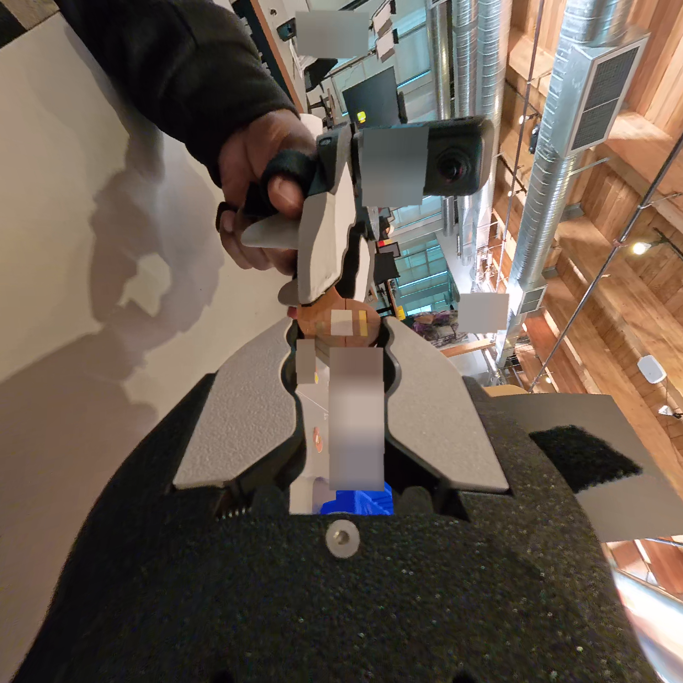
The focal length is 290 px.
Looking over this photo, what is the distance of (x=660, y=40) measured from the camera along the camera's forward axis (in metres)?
2.292

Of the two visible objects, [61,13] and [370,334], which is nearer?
[370,334]

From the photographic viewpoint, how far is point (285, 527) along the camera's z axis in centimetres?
5.1

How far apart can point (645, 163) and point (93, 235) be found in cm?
375.9

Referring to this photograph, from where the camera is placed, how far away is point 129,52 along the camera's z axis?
192 millimetres

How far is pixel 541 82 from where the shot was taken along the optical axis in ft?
10.955

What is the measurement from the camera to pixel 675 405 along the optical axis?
3.167 m

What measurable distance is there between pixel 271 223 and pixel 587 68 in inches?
120.84

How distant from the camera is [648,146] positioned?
2.449 m

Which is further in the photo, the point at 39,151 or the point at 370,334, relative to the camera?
the point at 39,151

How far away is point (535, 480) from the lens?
0.063 meters

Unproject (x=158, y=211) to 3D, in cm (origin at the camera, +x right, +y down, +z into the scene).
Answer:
(-14.3, -10.2, 22.4)

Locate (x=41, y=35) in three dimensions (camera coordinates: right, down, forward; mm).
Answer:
(-181, -185, 173)

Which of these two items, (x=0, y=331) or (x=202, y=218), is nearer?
(x=0, y=331)

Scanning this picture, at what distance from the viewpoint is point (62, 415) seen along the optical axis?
0.431 ft

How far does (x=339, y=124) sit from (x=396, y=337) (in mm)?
146

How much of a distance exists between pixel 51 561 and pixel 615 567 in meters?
6.192

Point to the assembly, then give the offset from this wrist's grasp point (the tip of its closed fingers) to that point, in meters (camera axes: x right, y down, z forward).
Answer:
[310, 319], offset (-0.014, 0.000, -0.014)
